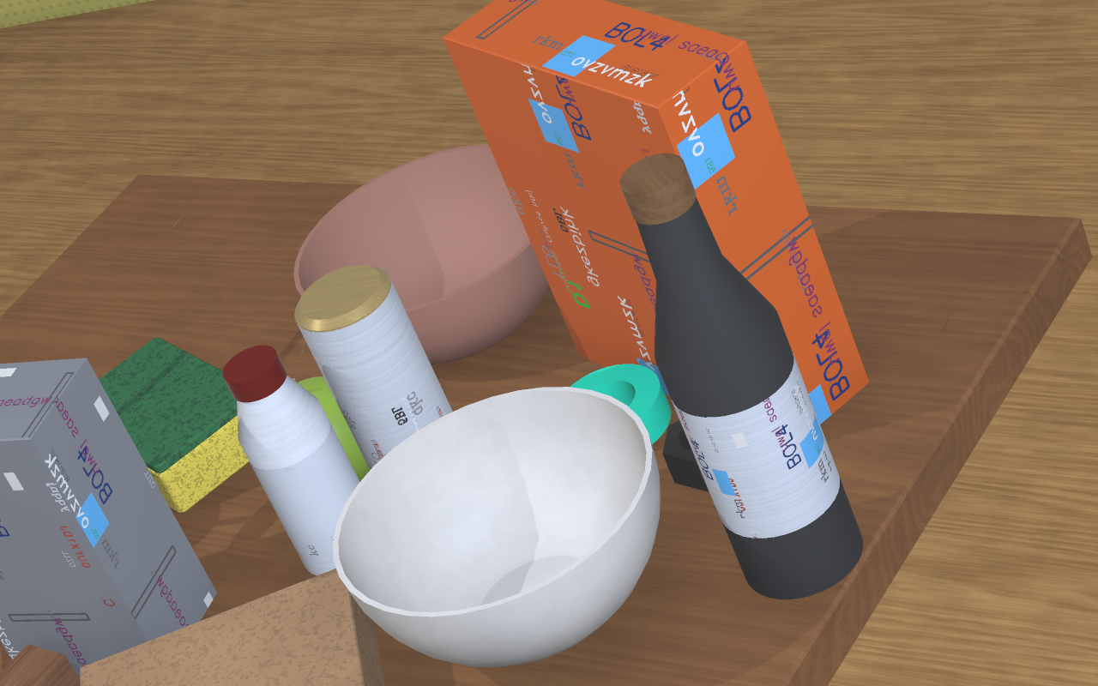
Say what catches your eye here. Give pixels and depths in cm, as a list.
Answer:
- box [617, 111]: 135.1 cm

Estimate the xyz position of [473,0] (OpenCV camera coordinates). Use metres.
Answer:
(-0.106, -0.485, 3.990)

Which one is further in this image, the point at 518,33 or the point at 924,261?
the point at 924,261

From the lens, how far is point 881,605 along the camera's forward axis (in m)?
2.685

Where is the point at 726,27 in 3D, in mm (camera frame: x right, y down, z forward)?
(232, -411, 3675)

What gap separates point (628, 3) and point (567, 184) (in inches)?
94.88

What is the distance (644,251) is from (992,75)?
6.616 ft

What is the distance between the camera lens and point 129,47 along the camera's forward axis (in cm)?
426.4

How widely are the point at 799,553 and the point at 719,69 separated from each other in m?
0.232

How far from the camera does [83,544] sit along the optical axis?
141.5 centimetres

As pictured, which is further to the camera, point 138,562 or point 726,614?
point 138,562

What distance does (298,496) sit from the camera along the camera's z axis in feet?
4.766

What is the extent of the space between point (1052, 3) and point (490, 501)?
215.8cm

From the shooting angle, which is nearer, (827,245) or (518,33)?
(518,33)

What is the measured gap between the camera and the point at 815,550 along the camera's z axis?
132.7 cm

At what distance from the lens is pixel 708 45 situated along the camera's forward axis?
1.347 metres

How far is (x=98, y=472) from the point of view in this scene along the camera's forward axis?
1421 millimetres

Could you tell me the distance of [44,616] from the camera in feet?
4.810
